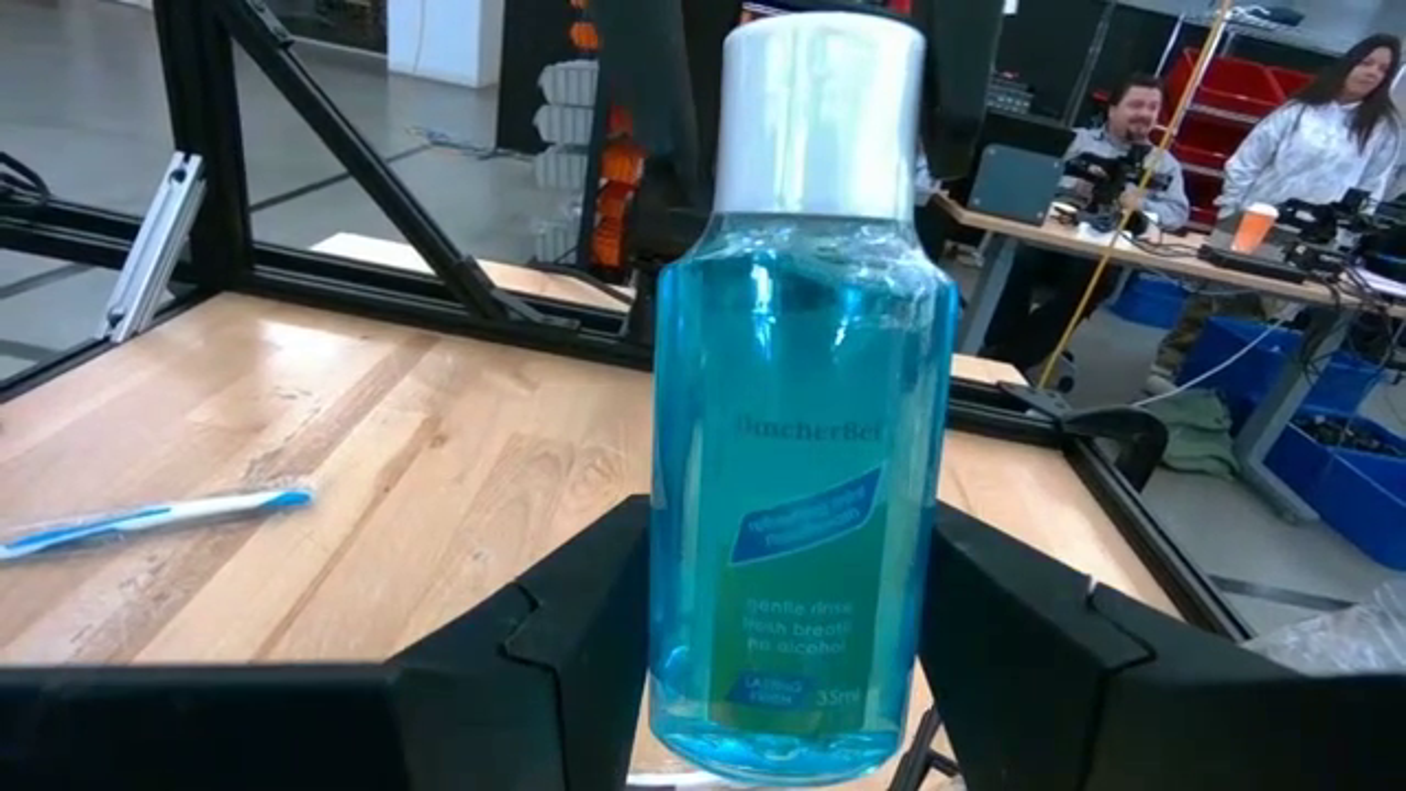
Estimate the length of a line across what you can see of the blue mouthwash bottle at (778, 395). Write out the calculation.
True size ≈ 3.6 cm
Opposite edges: (655, 381), (945, 414)
Apparent size = √((945 − 655)² + (414 − 381)²) = 292 px
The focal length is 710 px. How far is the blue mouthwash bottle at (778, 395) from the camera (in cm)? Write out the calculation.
Distance from the camera = focal length × true size ÷ apparent size = 710 × 3.6 ÷ 292 = 8.8 cm
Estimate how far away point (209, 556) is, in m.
0.341
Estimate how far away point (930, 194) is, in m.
2.076
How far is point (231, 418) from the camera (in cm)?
44.0
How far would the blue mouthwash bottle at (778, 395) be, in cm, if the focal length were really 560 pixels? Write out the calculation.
Distance from the camera = focal length × true size ÷ apparent size = 560 × 3.6 ÷ 292 = 6.9 cm
